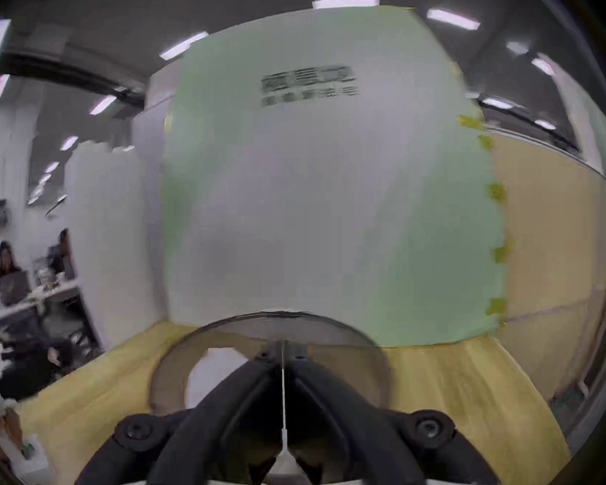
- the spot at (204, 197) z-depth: 61.6 cm
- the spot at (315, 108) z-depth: 56.0 cm
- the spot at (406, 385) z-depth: 36.2 cm
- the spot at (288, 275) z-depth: 56.9 cm
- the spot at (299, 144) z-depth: 56.6 cm
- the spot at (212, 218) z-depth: 61.1 cm
